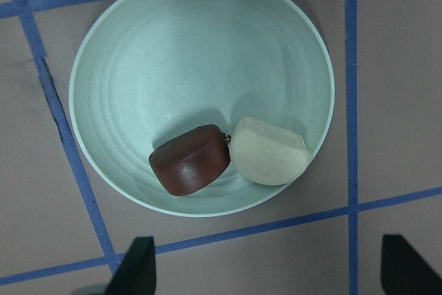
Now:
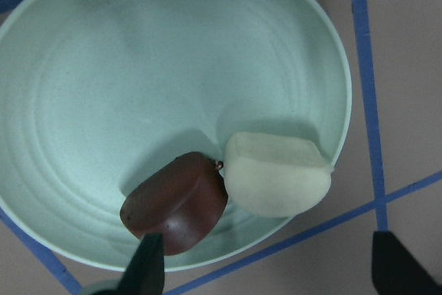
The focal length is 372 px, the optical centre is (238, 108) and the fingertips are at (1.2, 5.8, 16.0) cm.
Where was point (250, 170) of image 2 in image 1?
[249, 140]
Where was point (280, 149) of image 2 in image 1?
[274, 132]
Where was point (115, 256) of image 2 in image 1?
[136, 191]
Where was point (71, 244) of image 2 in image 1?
[110, 173]
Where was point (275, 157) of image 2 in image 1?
[269, 135]
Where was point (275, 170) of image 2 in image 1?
[268, 144]
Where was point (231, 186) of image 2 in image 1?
[234, 150]
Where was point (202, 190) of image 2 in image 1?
[213, 148]
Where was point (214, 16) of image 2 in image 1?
[245, 28]
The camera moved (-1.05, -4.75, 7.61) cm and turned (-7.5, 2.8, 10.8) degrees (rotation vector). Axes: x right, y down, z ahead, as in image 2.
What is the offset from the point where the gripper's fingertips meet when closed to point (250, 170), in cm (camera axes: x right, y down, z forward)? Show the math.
Match in image 1: (249, 140)
Lens distortion: small
With the camera's turn undone = (249, 140) rotated by (7.5, -2.8, -10.8) degrees = (232, 91)
Shift in y = 91 - 170 = -79 px
Pixels from centre = 91 - 108 = -17 px
Depth = (focal length * move down - pixels from centre * move ahead) / shift = (372 * (-4.75) - (-17) * 7.61) / (-79) = (-1767 - (-129.37)) / (-79) = -1637.63 / (-79) = 20.7 cm
Right of the camera = (x - centre x) * depth / focal length = (250 - 238) * 20.7 / 372 = 0.7 cm
Down from the camera = (y - centre y) * depth / focal length = (170 - 108) * 20.7 / 372 = 3.4 cm
Offset = (right, down, depth) - fingertips = (0.7, 3.4, 20.7) - (1.2, 5.8, 16.0) = (-0.5, -2.4, 4.7) cm
Would closing now pinch that exact spot? no
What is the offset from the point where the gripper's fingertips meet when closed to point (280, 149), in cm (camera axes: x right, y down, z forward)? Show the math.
Match in image 1: (274, 132)
Lens distortion: small
With the camera's turn undone = (274, 132) rotated by (7.5, -2.8, -10.8) degrees = (255, 78)
Shift in y = 78 - 149 = -71 px
Pixels from centre = 78 - 108 = -30 px
Depth = (focal length * move down - pixels from centre * move ahead) / shift = (372 * (-4.75) - (-30) * 7.61) / (-71) = (-1767 - (-228.3)) / (-71) = -1538.7 / (-71) = 21.7 cm
Right of the camera = (x - centre x) * depth / focal length = (280 - 238) * 21.7 / 372 = 2.4 cm
Down from the camera = (y - centre y) * depth / focal length = (149 - 108) * 21.7 / 372 = 2.4 cm
Offset = (right, down, depth) - fingertips = (2.4, 2.4, 21.7) - (1.2, 5.8, 16.0) = (1.2, -3.4, 5.7) cm
Would closing now pinch that exact spot? no
